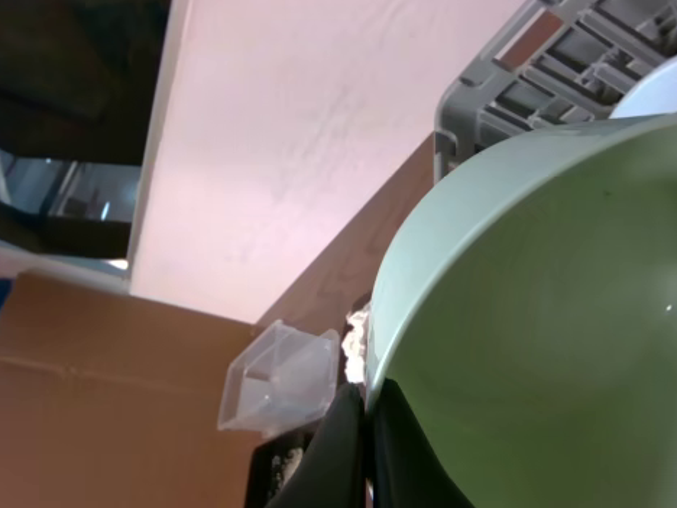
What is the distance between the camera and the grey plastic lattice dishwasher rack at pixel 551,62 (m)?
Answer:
~0.398 metres
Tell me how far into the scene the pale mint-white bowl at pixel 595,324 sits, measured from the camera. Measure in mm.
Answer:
~149 millimetres
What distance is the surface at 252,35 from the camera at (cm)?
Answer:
~57.0 centimetres
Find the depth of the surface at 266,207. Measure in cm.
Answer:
~87.5 centimetres
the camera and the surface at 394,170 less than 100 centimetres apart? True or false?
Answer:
true
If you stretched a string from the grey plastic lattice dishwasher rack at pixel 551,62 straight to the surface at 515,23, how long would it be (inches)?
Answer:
~2.1 inches
